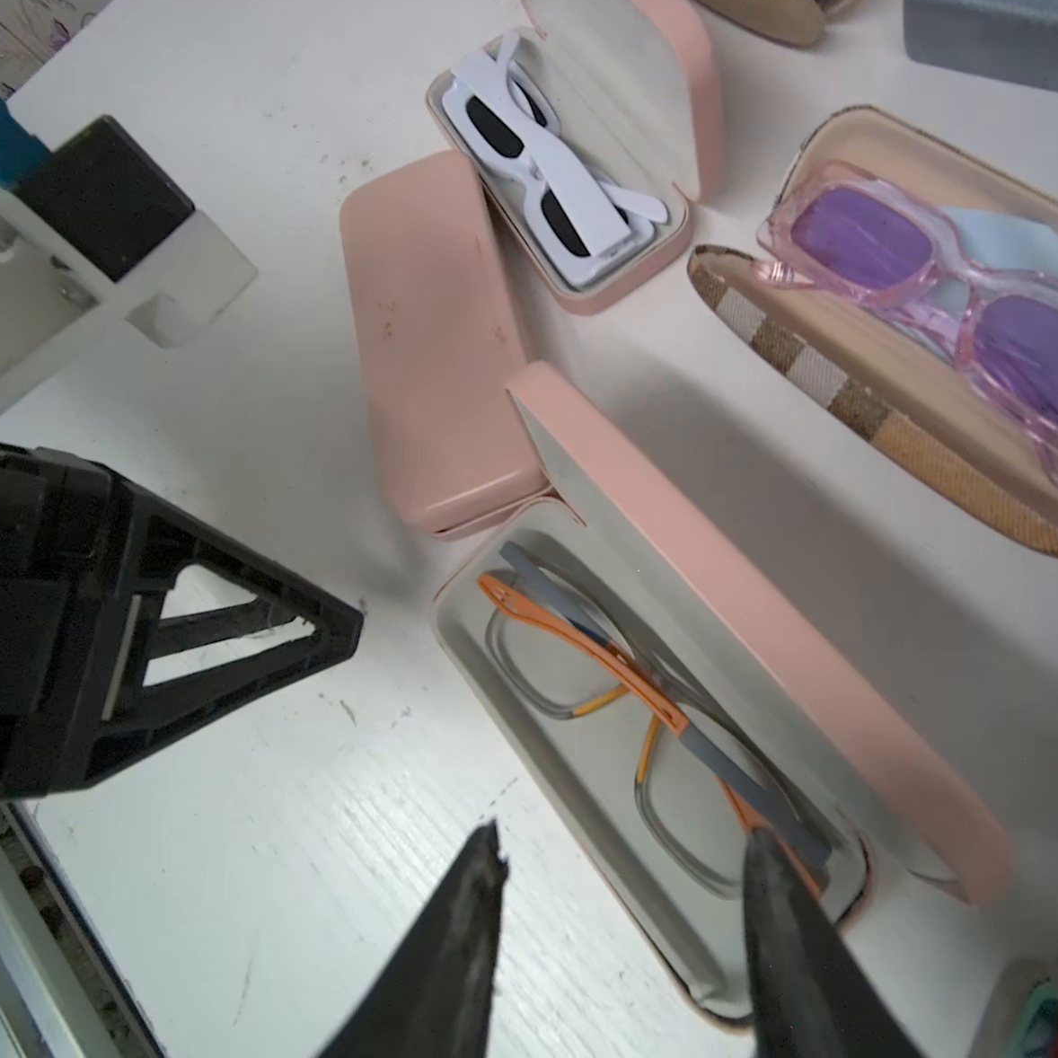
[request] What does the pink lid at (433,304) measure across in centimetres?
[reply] 6.9 centimeters.
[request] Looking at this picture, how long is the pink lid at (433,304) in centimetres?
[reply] 16.6 centimeters.
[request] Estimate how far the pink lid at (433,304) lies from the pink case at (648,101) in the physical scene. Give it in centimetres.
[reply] 11.8 centimeters.
